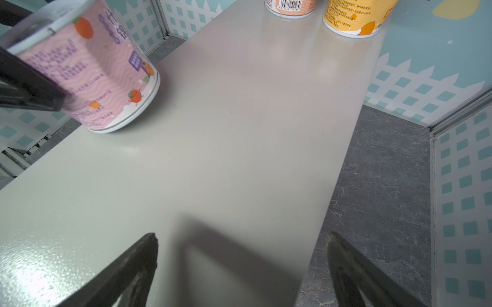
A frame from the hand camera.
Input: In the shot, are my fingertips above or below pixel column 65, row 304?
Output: above
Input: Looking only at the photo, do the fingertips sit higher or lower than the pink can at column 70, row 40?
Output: lower
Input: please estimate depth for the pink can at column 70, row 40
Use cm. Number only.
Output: 9.3
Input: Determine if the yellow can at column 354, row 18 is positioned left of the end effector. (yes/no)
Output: no
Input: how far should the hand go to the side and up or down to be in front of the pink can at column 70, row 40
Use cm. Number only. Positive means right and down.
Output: (-9.1, -9.4)
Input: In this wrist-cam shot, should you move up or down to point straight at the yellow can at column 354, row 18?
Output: up
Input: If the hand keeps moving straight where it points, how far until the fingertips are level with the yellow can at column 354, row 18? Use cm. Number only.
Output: 18.0
